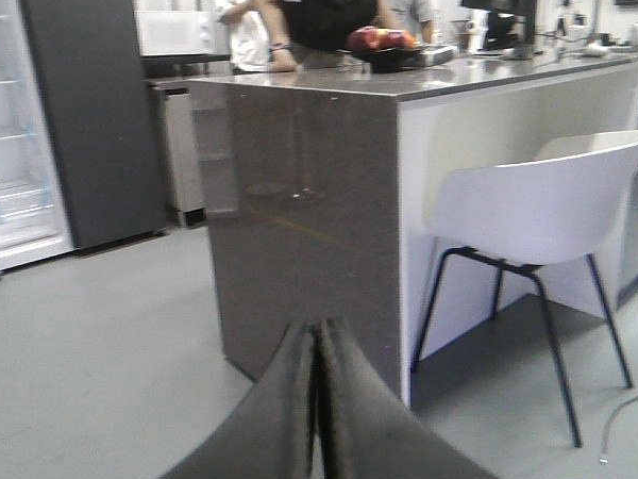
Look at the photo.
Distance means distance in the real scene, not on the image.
From the spot at pixel (44, 336) to the spot at pixel (409, 318) it is 137 cm.
Between the spot at pixel (5, 243) and the spot at pixel (355, 330), the one more in the foreground is the spot at pixel (355, 330).
In this photo, of the spot at pixel (311, 167) and the spot at pixel (44, 336), the one closer to the camera is the spot at pixel (311, 167).
The z-distance from the camera to the spot at pixel (86, 354) is 187 cm.
The z-distance from the camera to the spot at pixel (336, 346) is 10 cm.
Measured in 3D, the distance from the spot at pixel (311, 167) to the spot at pixel (355, 330) is 37 cm.
